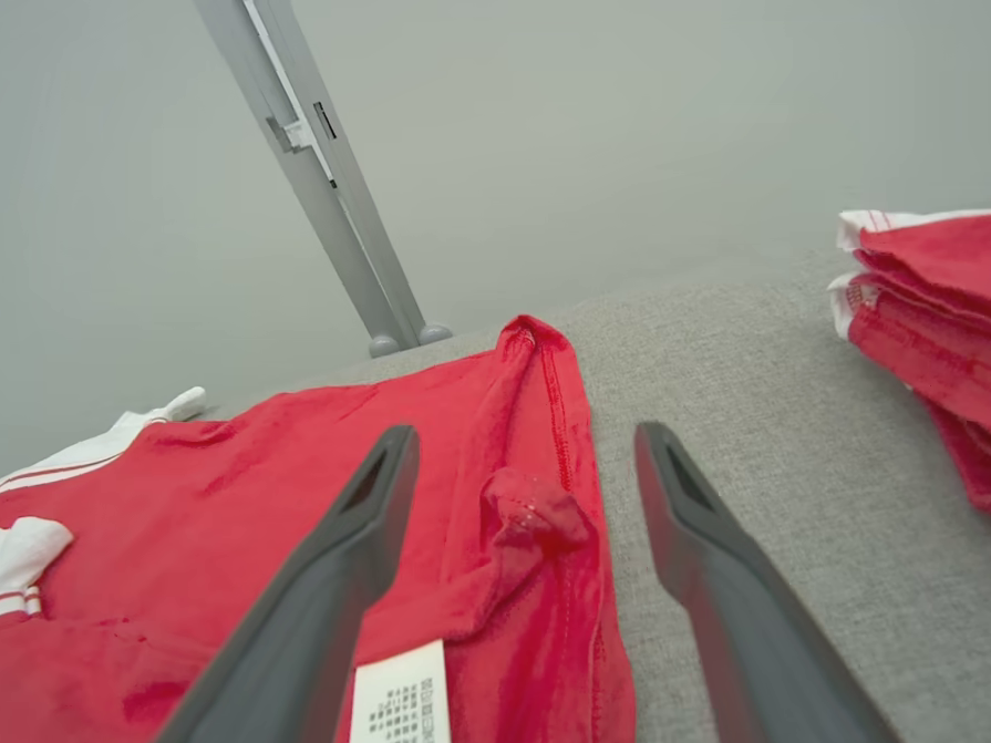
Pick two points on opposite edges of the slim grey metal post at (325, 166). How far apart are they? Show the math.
Actual size ≈ 7.6 cm
Edges: (291, 184), (353, 153)
Size in pixels = √((353 − 291)² + (184 − 153)²) = 69 px
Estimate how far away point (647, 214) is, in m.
0.603
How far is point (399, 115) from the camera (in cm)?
53.9
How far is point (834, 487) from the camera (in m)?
0.186
